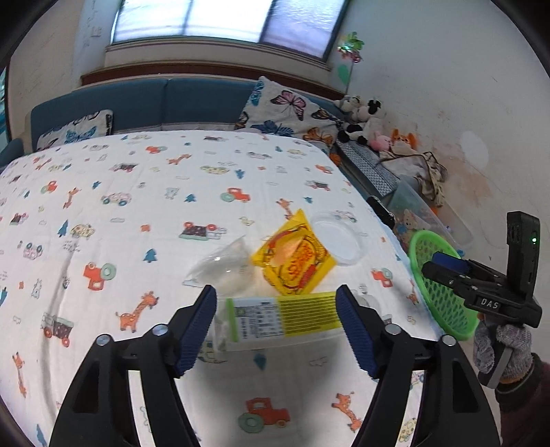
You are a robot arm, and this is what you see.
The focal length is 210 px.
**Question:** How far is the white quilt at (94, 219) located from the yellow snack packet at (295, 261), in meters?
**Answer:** 0.270m.

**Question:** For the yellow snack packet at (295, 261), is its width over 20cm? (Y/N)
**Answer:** N.

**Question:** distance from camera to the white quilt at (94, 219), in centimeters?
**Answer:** 21.1cm.

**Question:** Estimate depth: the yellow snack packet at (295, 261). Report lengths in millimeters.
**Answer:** 213mm.

